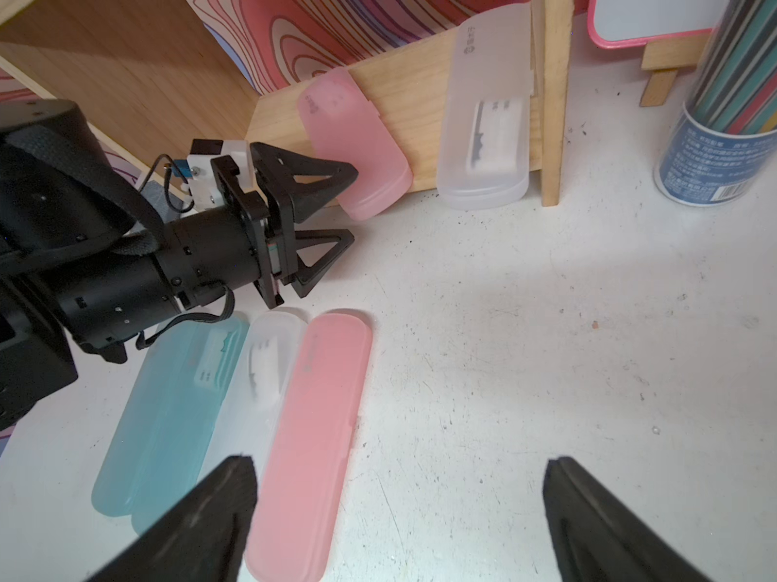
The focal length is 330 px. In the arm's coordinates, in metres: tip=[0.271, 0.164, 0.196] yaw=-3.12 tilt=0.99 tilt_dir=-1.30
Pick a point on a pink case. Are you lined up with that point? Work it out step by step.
Pink case: pixel (305, 469)
Where the gripper would land, going straight down: (489, 476)
Offset right in the image ~ -0.162 m
Offset up in the image ~ 0.003 m
Image right, in the arm's axes = (cos(yaw), sin(yaw)) = (cos(-3.12), sin(-3.12)) = (-1.000, -0.022)
Image up, in the arm's axes = (-sin(yaw), cos(yaw)) = (0.022, -1.000)
Move = offset right * image right + offset up * image up = -0.162 * (-1.000, -0.022) + 0.003 * (0.022, -1.000) = (0.162, 0.001) m
Target = tip + move = (0.271, 0.164) + (0.162, 0.001) = (0.433, 0.165) m
Distance to move = sqrt(0.162**2 + 0.001**2) = 0.162 m
Lined up (within 0.02 m)? 0.162 >= 0.02, so no
